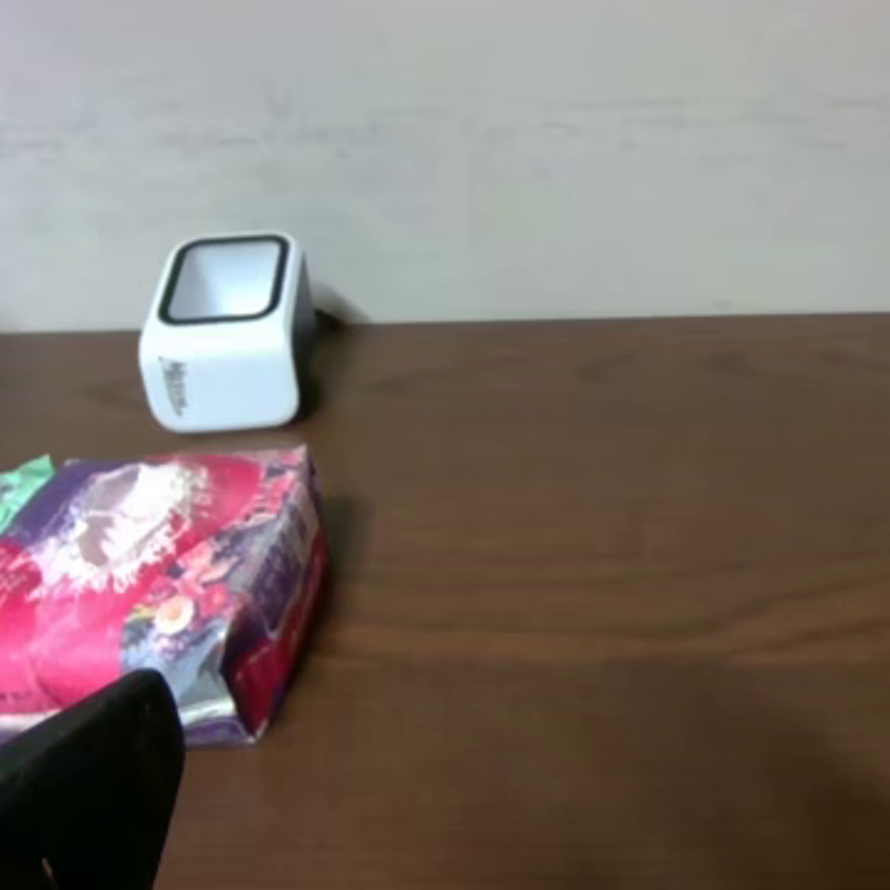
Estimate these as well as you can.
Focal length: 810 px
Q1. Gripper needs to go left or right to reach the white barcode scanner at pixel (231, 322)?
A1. Left.

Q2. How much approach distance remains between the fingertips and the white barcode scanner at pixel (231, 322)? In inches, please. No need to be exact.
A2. 15 in.

